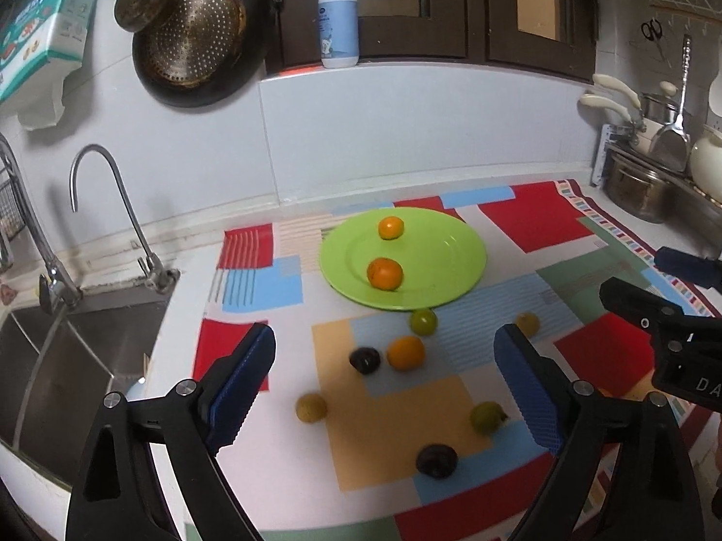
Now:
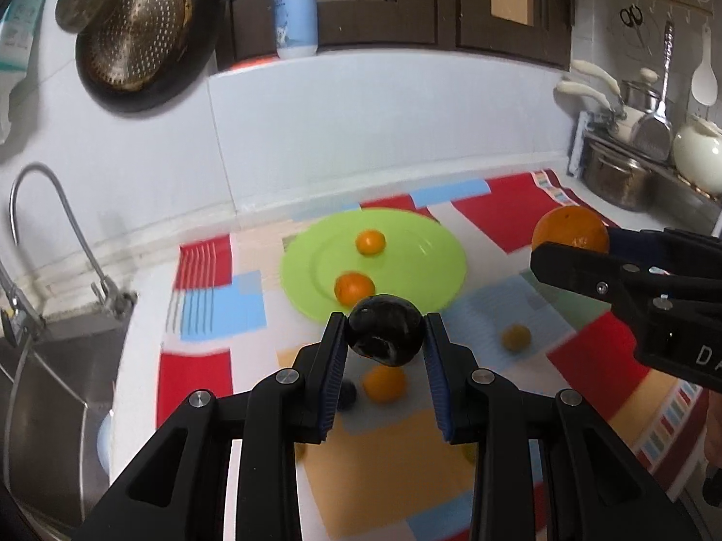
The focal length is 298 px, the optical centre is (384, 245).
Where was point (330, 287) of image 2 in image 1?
[364, 272]
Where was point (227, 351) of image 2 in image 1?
[265, 322]
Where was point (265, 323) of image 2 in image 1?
[302, 300]
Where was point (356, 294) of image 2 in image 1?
[385, 276]
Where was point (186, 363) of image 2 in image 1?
[227, 330]
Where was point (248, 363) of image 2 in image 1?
[284, 333]
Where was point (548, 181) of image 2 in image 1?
[571, 190]
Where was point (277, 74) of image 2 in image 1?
[322, 82]
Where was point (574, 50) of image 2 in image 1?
[598, 64]
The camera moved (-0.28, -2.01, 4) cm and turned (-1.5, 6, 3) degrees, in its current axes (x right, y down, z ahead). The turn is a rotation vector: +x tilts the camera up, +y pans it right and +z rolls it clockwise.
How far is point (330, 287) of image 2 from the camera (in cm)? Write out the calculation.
Same point in image 1: (364, 272)
Lens distortion: small
Corrected for the turn = (364, 272) rotated by (1.5, -6, -3) degrees = (334, 266)
Shift in y = 266 - 287 = -21 px
Pixels from centre = 266 - 245 = 21 px
Depth = (focal length * move down - pixels from centre * move ahead) / shift = (298 * (-2.01) - 21 * 4) / (-21) = (-598.98 - 84) / (-21) = -682.98 / (-21) = 32.5 cm
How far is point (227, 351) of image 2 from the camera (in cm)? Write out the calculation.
Same point in image 1: (265, 322)
Lens distortion: too large to triangulate
Estimated depth: about 25.7 cm
